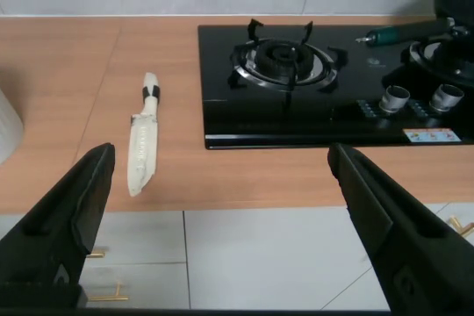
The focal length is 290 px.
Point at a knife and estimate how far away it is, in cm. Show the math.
Pixel: (142, 144)
Edge pixels: (130, 133), (157, 135)
Size in pixels = sqrt((157 - 130)^2 + (135 - 133)^2) = 27 px
Real size: about 3.8 cm
Distance from the camera = focal length * real size / size in pixels = 290 * 3.8 / 27 = 40.8 cm
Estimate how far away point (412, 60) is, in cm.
52.9
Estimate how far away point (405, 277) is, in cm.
8.0
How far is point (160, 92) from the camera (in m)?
0.47
